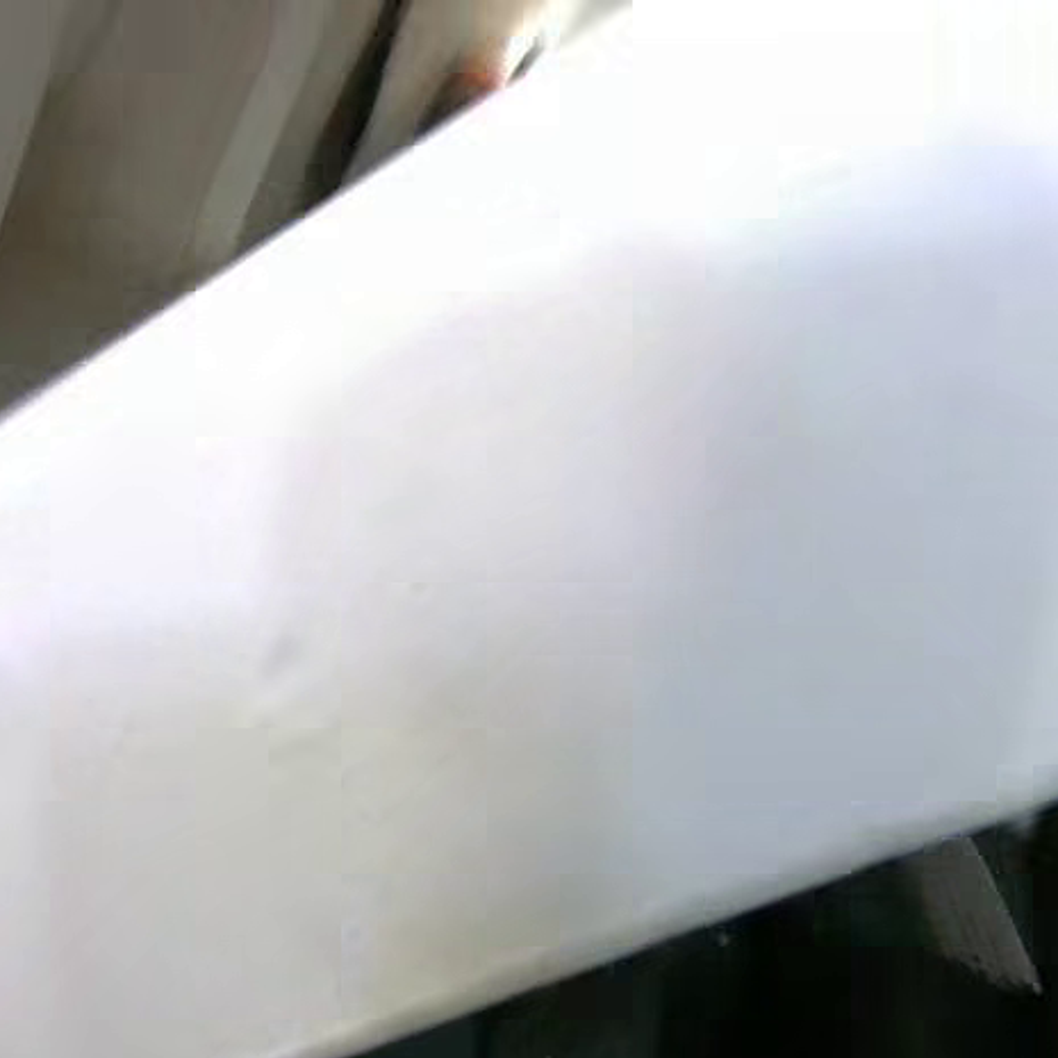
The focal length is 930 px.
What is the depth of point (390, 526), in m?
0.067
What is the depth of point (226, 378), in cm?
6.7
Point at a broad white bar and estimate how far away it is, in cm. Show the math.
Pixel: (585, 569)
Edges: (475, 108), (761, 905)
Span in pixels = √((761 - 475)² + (905 - 108)²) = 847 px
Physical span ≈ 6.1 cm
Distance from the camera = focal length × physical span / span in pixels = 930 × 6.1 / 847 = 6.7 cm
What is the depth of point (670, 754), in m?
0.062
